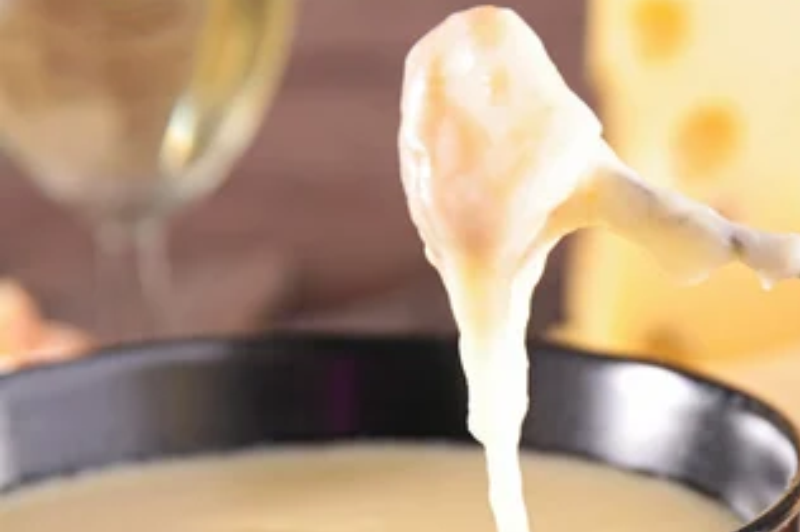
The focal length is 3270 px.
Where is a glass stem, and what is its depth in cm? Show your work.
Pixel: (132, 277)
Edge pixels: (130, 219), (137, 335)
Apparent size = sqrt((137 - 130)^2 + (335 - 219)^2) = 116 px
Actual size: about 3.0 cm
Distance = focal length * actual size / apparent size = 3270 * 3.0 / 116 = 84.6 cm
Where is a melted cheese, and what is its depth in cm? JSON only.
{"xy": [522, 206], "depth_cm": 46.8}
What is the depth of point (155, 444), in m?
0.577
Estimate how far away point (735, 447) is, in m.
0.534
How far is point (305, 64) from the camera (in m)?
1.079
